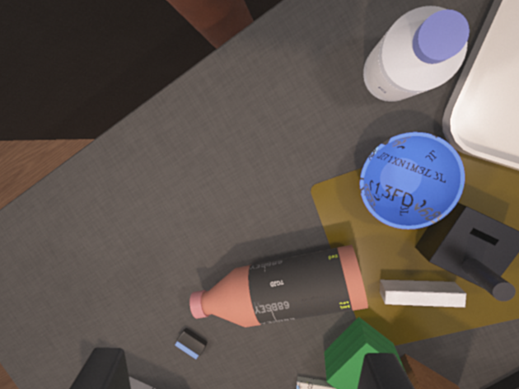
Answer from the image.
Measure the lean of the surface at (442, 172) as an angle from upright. 35 deg.
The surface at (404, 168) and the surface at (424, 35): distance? 15 cm.
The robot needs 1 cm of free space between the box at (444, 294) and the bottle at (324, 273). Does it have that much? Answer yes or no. Yes.
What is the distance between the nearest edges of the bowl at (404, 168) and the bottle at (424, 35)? 3 cm.
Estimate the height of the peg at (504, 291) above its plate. 5 cm.
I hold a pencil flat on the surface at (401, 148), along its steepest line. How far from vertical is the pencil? 40 deg.
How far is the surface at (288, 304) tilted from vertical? 86 deg.
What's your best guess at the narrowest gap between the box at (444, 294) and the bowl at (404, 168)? 7 cm.
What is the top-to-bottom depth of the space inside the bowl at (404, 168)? 3 cm.
